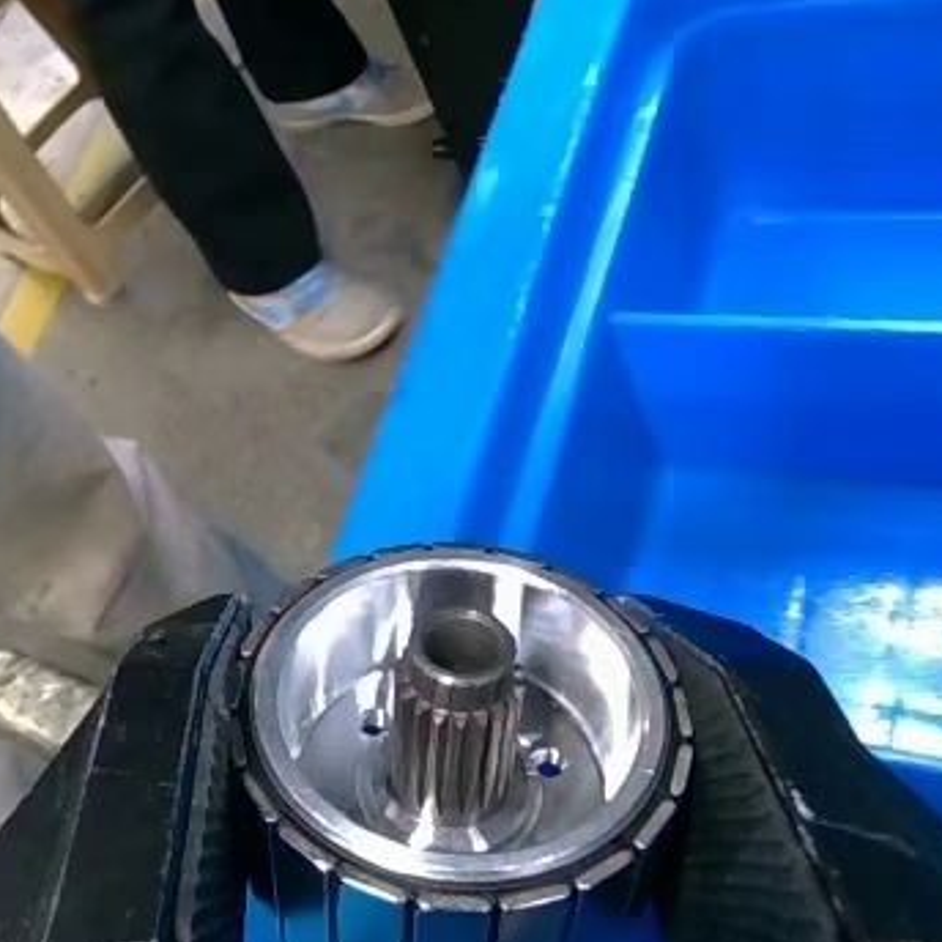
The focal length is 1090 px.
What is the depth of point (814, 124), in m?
0.16
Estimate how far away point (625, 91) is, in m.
0.15
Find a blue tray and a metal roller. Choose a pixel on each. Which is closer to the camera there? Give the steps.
Blue tray: at (806, 343), depth ≈ 13.2 cm
Metal roller: at (472, 748), depth ≈ 7.7 cm
Depths: 7.7 < 13.2
Closer to the camera: metal roller
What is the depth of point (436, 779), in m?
0.08
